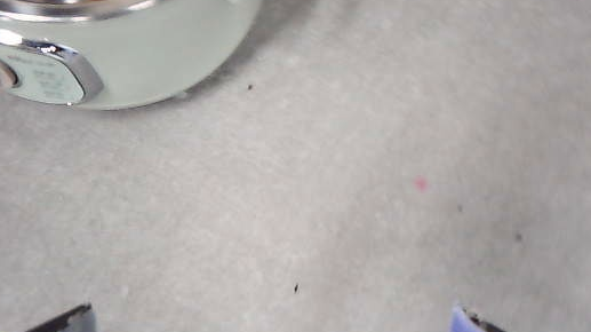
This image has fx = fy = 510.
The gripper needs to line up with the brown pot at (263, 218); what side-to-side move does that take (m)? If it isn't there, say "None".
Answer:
None
Where in the image do you see a pot, and how far from the camera (in m)? If it isn't there, say "None".
Answer:
(104, 42), 0.29 metres
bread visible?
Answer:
Nope.
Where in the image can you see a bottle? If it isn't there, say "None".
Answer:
None
